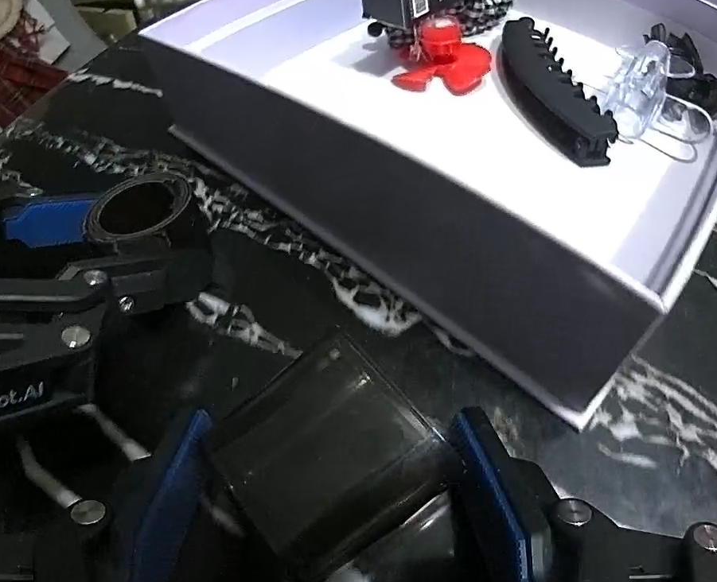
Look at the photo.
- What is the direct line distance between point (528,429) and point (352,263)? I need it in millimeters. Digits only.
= 80
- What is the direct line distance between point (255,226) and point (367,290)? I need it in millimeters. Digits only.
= 53
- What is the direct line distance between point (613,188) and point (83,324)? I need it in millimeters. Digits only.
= 191
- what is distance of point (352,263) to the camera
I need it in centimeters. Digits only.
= 16.9
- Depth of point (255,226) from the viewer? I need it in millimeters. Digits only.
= 184
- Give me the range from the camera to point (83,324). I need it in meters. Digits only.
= 0.105
